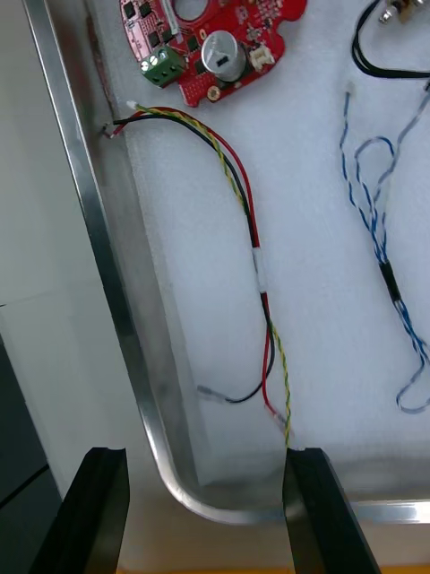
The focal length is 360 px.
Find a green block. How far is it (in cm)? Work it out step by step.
Pixel: (161, 66)
Edges: (149, 80), (177, 53)
Apparent size = sqrt((177 - 149)**2 + (80 - 53)**2) = 39 px
Real size ~ 1.7 cm
Distance from the camera = focal length * real size / apparent size = 360 * 1.7 / 39 = 15.7 cm
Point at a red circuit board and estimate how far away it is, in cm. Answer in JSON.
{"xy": [253, 24], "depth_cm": 15.2}
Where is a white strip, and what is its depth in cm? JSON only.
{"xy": [257, 254], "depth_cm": 18.3}
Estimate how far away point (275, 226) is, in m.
0.180
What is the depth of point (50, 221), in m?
0.210
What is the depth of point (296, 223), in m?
0.177
